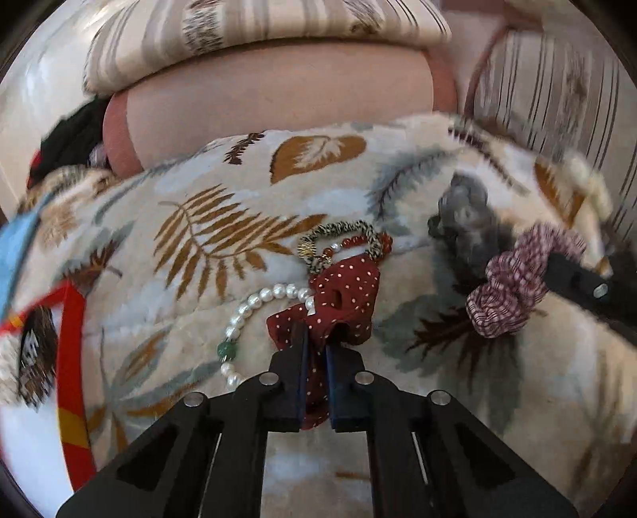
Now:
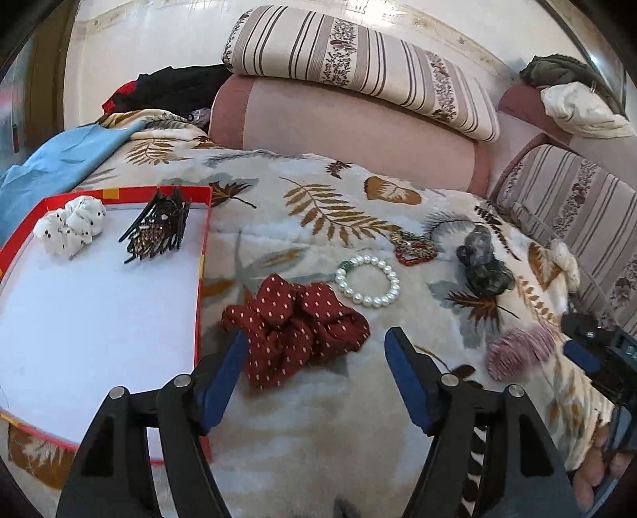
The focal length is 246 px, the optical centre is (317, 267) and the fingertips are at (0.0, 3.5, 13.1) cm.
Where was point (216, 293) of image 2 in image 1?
[96, 428]
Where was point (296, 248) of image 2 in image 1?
[157, 333]
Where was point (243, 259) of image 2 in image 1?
[107, 373]
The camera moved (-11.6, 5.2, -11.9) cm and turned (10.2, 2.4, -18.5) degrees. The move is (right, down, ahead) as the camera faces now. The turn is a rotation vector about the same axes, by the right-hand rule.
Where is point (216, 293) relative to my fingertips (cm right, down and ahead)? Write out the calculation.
In image 1: (96, 428)
Lens distortion: too large to triangulate
Estimated depth: about 18.6 cm
Right of the camera: about -8.1 cm
Down from the camera: about 2.1 cm
Offset = (right, down, depth) - fingertips = (-8.1, 2.1, 18.6) - (0.0, 3.5, 13.1) = (-8.1, -1.4, 5.5) cm
Between the fingers? no
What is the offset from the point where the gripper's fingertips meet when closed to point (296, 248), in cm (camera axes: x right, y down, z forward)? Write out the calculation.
In image 1: (157, 333)
Lens distortion: too large to triangulate
Estimated depth: about 25.2 cm
Right of the camera = (x - centre x) * depth / focal length = (296 - 317) * 25.2 / 246 = -2.2 cm
Down from the camera = (y - centre y) * depth / focal length = (248 - 267) * 25.2 / 246 = -1.9 cm
Offset = (right, down, depth) - fingertips = (-2.2, -1.9, 25.2) - (0.0, 3.5, 13.1) = (-2.2, -5.4, 12.1) cm
Between the fingers? no
